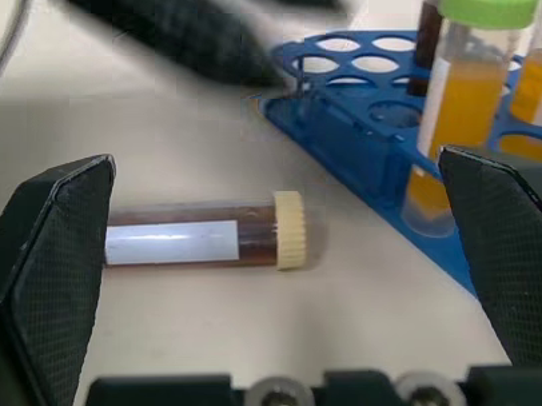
Seen from the camera, the spot at column 238, row 27 lies at a depth of 148 mm.
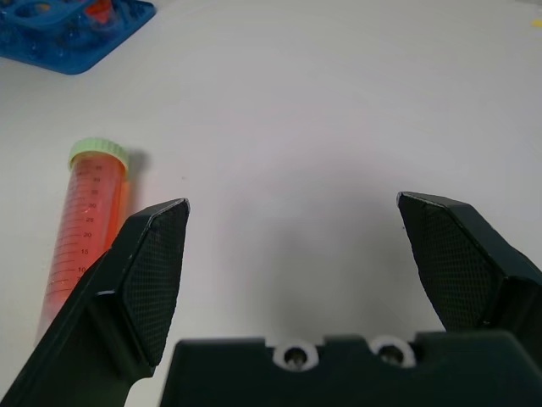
Seen from the camera, the spot at column 489, row 280 lies at a depth of 62 mm.
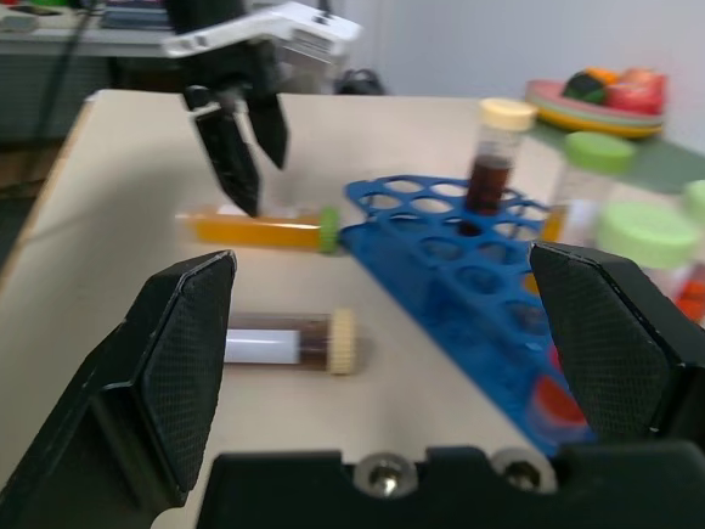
Seen from the camera, the spot at column 677, row 336 lies at a depth of 65 mm.
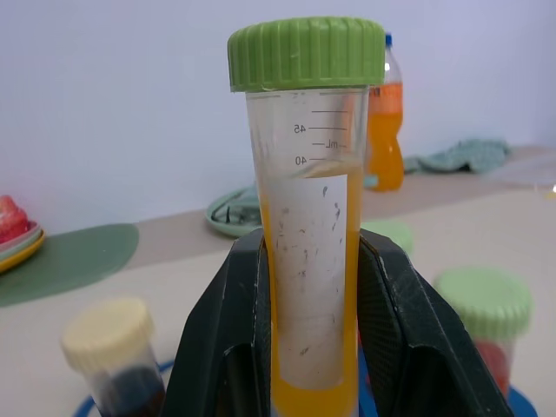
Seen from the camera, the spot at column 510, row 150 lies at a depth of 693 mm.
